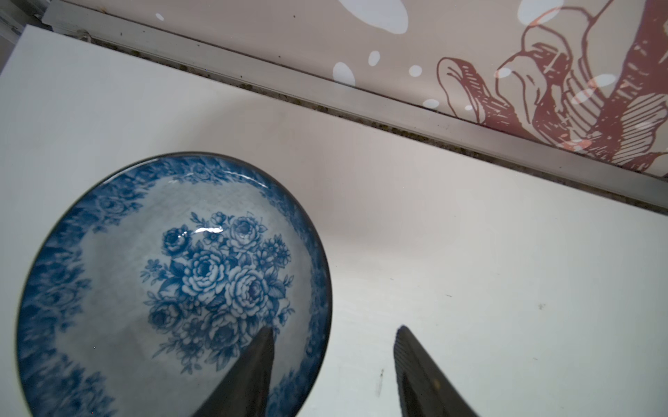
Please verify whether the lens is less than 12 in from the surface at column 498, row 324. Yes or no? yes
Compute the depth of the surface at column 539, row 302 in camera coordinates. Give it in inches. 6.2 in
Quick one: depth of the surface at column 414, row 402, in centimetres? 7.8 cm
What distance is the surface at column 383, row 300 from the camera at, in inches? 5.9 in
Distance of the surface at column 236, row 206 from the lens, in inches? 5.1 in
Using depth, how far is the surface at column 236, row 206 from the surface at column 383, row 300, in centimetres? 10.5 cm
